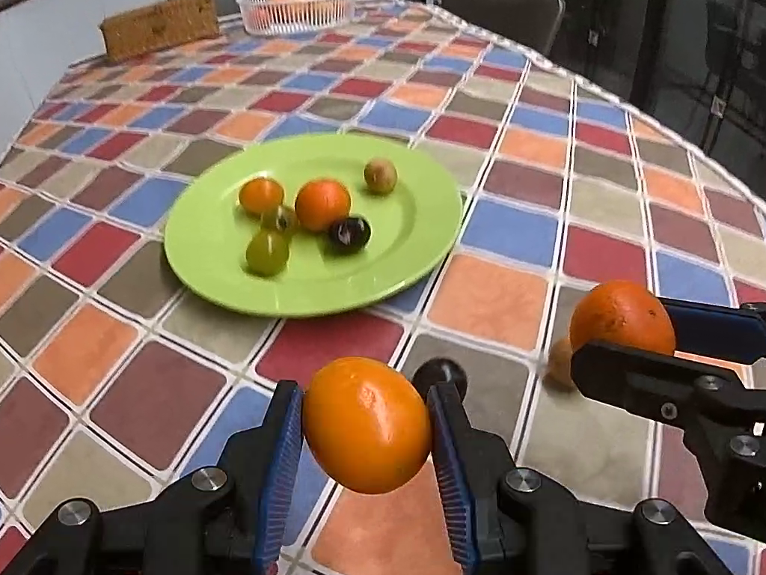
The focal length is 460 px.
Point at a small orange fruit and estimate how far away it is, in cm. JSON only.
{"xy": [368, 432], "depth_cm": 10.0}
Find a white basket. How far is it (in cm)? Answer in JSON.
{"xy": [301, 7], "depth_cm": 78.1}
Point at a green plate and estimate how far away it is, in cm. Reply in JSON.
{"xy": [414, 223], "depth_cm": 32.1}
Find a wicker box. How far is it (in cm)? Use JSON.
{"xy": [181, 20], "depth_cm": 78.9}
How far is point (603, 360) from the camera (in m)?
0.120
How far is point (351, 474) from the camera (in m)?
0.099
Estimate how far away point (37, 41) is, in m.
1.356
